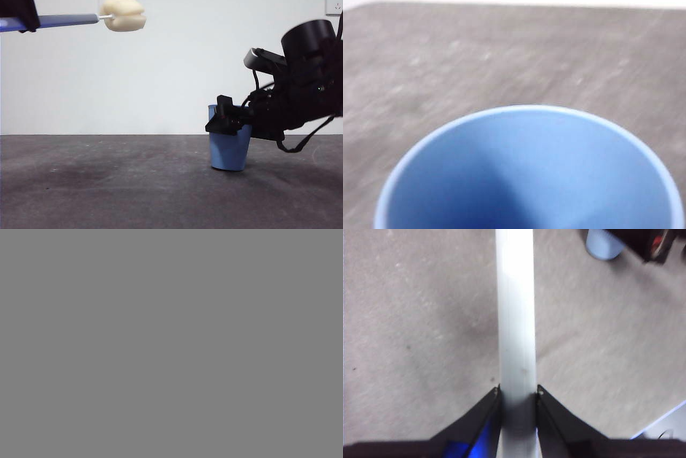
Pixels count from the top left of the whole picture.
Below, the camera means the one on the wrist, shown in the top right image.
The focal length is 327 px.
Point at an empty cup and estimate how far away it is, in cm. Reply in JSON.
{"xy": [531, 209], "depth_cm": 12.7}
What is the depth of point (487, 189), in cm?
11.6
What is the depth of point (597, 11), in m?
0.53
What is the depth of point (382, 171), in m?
0.28
